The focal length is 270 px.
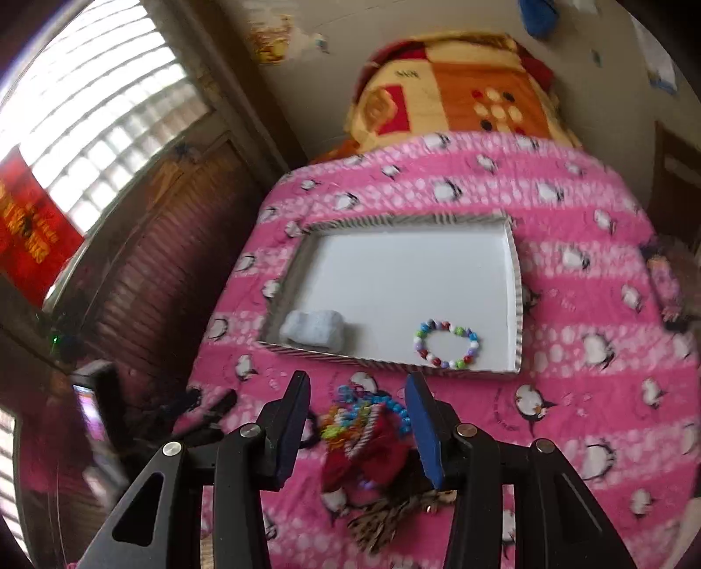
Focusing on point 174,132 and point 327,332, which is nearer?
point 327,332

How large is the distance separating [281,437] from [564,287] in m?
0.372

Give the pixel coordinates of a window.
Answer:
(87, 123)

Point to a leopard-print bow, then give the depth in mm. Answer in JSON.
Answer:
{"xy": [386, 521], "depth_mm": 195}

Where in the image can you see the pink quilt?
(592, 395)

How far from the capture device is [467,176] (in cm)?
41.4

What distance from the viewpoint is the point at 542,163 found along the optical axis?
363 millimetres

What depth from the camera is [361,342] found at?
0.340 metres

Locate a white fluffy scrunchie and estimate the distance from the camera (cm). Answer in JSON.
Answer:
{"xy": [313, 327], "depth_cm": 33.1}

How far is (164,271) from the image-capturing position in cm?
47.5

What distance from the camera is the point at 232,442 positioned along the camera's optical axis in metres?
0.069

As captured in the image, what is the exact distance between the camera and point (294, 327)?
1.099ft

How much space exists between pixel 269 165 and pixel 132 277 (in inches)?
22.23

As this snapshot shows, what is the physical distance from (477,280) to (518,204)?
17.9 centimetres

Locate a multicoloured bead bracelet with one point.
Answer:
[447, 344]

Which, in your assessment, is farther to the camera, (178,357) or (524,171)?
(178,357)

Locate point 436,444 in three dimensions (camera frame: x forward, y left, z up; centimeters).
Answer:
(7.3, -2.5, -4.1)

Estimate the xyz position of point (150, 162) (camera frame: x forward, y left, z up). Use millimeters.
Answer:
(390, 433, 317)

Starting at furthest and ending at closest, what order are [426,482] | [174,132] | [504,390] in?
1. [174,132]
2. [504,390]
3. [426,482]

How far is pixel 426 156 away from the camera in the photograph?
46.0 centimetres

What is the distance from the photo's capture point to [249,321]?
0.425 m

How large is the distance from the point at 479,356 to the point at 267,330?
28.3cm
